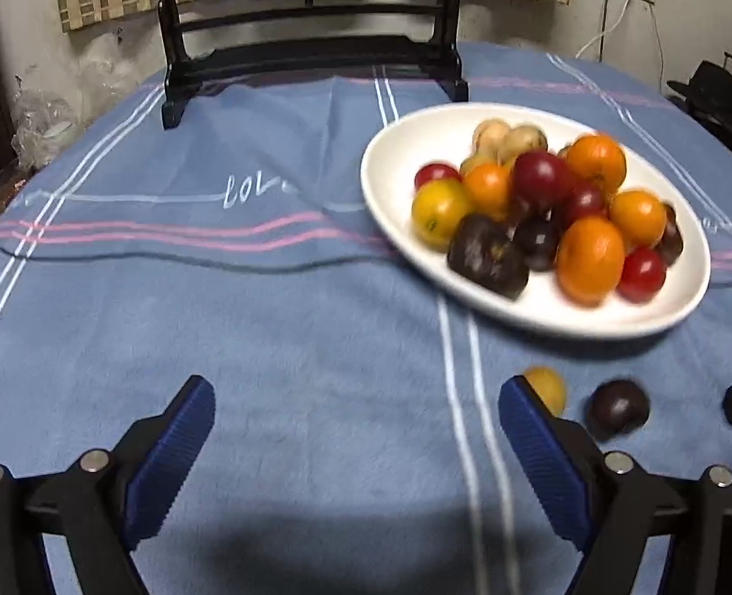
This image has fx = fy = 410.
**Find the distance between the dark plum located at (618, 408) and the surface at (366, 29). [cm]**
111.0 centimeters.

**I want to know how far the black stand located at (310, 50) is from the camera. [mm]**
419 millimeters.

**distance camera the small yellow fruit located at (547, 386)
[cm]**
15.9 centimeters.

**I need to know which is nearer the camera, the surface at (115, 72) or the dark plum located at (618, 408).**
The dark plum located at (618, 408).

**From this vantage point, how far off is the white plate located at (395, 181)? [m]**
0.270 meters.

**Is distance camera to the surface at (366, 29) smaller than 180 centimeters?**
Yes.

